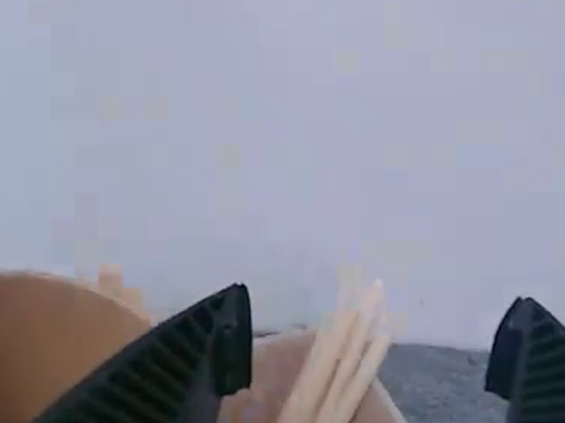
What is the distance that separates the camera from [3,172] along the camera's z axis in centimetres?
43.5

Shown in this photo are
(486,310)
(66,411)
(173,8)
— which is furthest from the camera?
(486,310)

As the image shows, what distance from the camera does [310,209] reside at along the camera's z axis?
0.480 m

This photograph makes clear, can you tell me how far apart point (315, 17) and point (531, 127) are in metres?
0.176

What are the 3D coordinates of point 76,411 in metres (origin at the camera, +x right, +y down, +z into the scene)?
(-0.027, 0.026, 0.091)

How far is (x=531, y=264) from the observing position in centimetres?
53.1

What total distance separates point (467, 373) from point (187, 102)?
0.277m

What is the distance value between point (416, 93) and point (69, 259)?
264 millimetres

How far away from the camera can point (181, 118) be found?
17.06 inches

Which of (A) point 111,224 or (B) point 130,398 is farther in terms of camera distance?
(A) point 111,224

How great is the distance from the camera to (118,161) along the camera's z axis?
1.451ft

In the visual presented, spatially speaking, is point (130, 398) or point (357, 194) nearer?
point (130, 398)

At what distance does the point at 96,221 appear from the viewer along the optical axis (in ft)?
1.514

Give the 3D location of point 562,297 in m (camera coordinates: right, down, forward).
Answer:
(0.225, 0.068, 0.553)

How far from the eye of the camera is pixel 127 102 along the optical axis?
423mm

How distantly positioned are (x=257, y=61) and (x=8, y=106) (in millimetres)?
156

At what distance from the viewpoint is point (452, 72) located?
1.451 ft

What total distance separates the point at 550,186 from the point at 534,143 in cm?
4.0

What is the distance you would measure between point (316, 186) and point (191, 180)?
0.285 feet

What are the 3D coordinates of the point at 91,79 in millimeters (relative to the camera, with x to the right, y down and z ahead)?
(-117, -81, 412)

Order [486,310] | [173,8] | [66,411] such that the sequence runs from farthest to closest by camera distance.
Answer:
1. [486,310]
2. [173,8]
3. [66,411]

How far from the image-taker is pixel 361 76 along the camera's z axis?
43.6 centimetres

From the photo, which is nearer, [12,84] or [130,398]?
[130,398]
